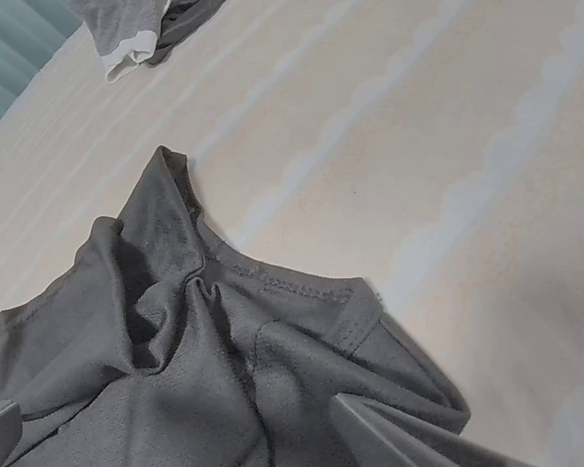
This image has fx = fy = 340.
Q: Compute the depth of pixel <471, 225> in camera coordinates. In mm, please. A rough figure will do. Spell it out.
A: one hundred twenty-seven millimetres
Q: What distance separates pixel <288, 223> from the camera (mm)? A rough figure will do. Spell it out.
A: one hundred sixty-two millimetres
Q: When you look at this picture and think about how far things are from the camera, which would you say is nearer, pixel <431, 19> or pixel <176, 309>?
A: pixel <176, 309>
